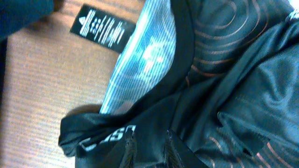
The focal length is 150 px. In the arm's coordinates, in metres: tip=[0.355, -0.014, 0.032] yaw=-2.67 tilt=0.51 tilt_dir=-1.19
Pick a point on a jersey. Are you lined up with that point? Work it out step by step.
Jersey: at (233, 94)
Going straight down, the gripper lands at: (147, 127)
Offset right in the picture ~ 0.072 m
Offset up in the picture ~ 0.027 m
Picture right, in the arm's axes = (cos(yaw), sin(yaw)) = (cos(-2.67), sin(-2.67)) = (-0.891, -0.454)
Picture up, in the arm's axes = (-sin(yaw), cos(yaw)) = (0.454, -0.891)
Move = offset right * picture right + offset up * picture up = 0.072 * (-0.891, -0.454) + 0.027 * (0.454, -0.891) = (-0.052, -0.057) m
New position = tip + move = (0.355, -0.014) + (-0.052, -0.057) = (0.303, -0.071) m
Length of the move = sqrt((-0.052)**2 + (-0.057)**2) = 0.077 m
Lined up (within 0.02 m)? 0.077 >= 0.02, so no
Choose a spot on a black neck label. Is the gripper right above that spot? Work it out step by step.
Black neck label: at (100, 28)
Going straight down, the gripper lands at: (147, 127)
Offset right in the picture ~ -0.043 m
Offset up in the picture ~ 0.085 m
Picture right, in the arm's axes = (cos(yaw), sin(yaw)) = (cos(-2.67), sin(-2.67)) = (-0.891, -0.454)
Picture up, in the arm's axes = (-sin(yaw), cos(yaw)) = (0.454, -0.891)
Move = offset right * picture right + offset up * picture up = -0.043 * (-0.891, -0.454) + 0.085 * (0.454, -0.891) = (0.077, -0.056) m
New position = tip + move = (0.355, -0.014) + (0.077, -0.056) = (0.432, -0.070) m
Length of the move = sqrt(0.077**2 + (-0.056)**2) = 0.095 m
Lined up (within 0.02 m)? 0.095 >= 0.02, so no
